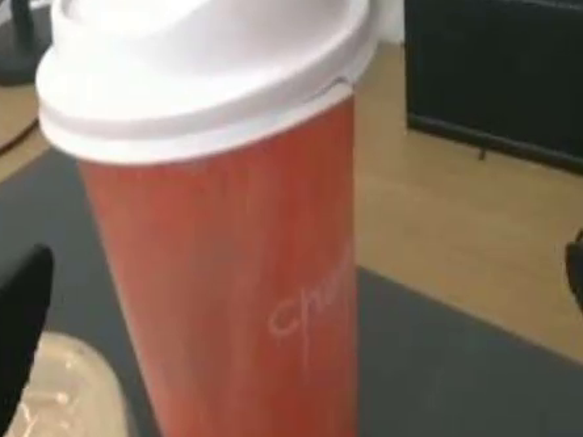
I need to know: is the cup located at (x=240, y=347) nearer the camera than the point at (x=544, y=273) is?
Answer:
yes
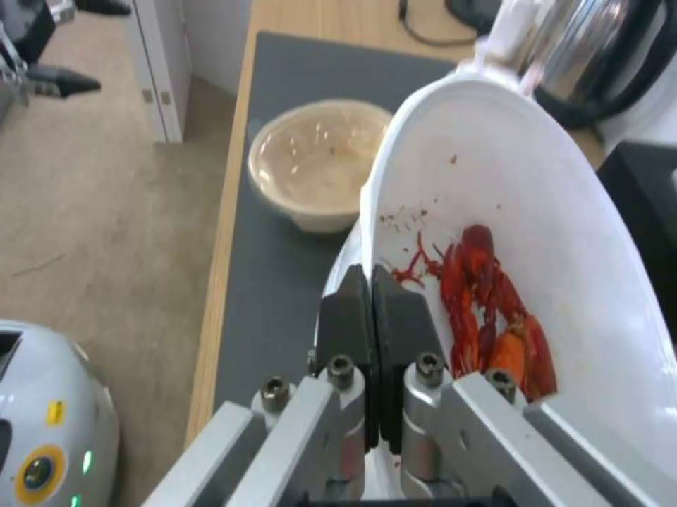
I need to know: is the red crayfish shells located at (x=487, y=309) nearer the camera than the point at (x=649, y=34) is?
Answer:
yes
